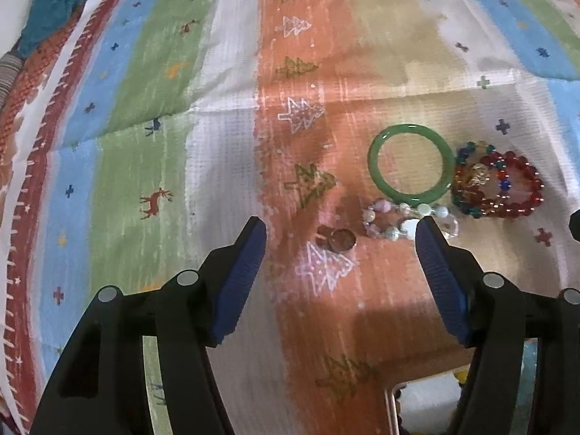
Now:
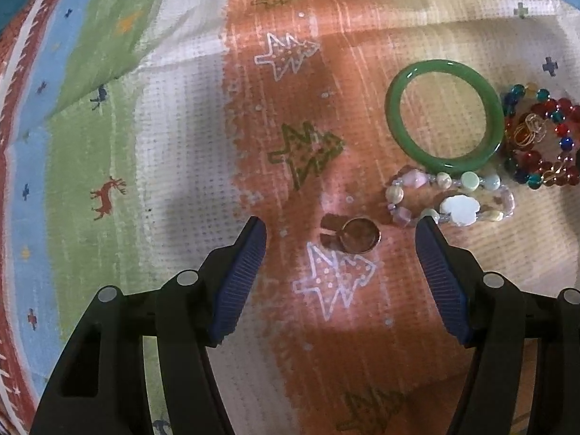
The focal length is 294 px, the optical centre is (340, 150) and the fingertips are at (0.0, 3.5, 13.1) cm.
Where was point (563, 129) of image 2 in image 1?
[503, 174]
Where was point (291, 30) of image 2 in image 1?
[305, 96]
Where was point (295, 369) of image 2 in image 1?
[289, 330]
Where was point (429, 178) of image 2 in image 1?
[393, 206]
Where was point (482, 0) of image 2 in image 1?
[451, 75]
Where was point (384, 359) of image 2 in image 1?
[356, 334]
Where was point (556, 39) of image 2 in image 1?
[512, 104]
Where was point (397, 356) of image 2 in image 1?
[366, 333]
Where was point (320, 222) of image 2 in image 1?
[317, 229]
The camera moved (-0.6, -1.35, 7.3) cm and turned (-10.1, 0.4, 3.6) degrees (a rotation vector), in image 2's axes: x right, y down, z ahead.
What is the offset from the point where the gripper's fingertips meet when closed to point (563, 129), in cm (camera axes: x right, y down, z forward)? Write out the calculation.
Same point in image 1: (503, 174)
Lens distortion: too large to triangulate
Estimated depth ≈ 14.6 cm
Right of the camera ≈ 14.1 cm
Down from the camera ≈ -1.3 cm
From the fingertips = (right, down, depth) − fingertips = (14.1, -1.3, 14.6) − (0.0, 3.5, 13.1) = (14.1, -4.8, 1.5) cm
Would closing now pinch that exact spot? no
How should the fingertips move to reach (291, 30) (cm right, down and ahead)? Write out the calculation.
Same point in image 1: (305, 96)
Lens distortion: too large to triangulate
Estimated depth ≈ 18.3 cm
Right of the camera ≈ -3.2 cm
Down from the camera ≈ -8.0 cm
From the fingertips = (right, down, depth) − fingertips = (-3.2, -8.0, 18.3) − (0.0, 3.5, 13.1) = (-3.2, -11.5, 5.2) cm
Would closing now pinch that exact spot? no
